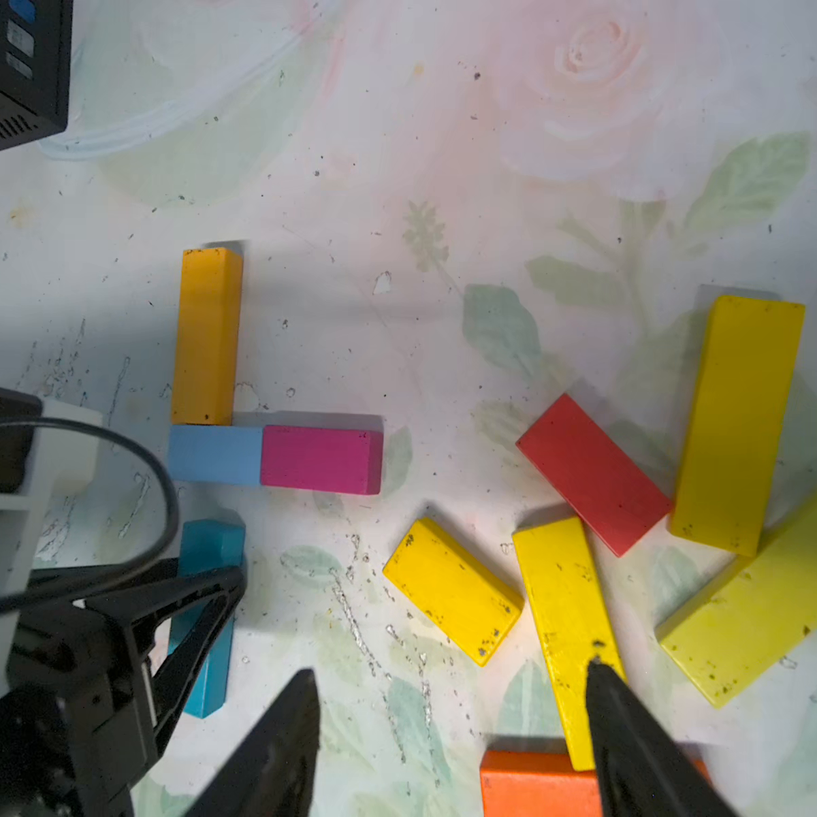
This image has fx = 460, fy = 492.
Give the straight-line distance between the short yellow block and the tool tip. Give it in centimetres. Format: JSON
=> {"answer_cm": 11.0}
